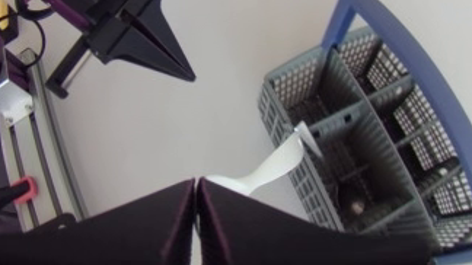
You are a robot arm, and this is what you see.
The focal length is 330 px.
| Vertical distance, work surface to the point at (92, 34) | 8 in. |
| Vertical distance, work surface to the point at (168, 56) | 6 in. |
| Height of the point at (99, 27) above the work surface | 8 in. |
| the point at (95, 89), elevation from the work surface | 0 in. |
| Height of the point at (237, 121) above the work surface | 0 in. |
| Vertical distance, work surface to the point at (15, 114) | 2 in. |
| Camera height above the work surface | 15 in. |
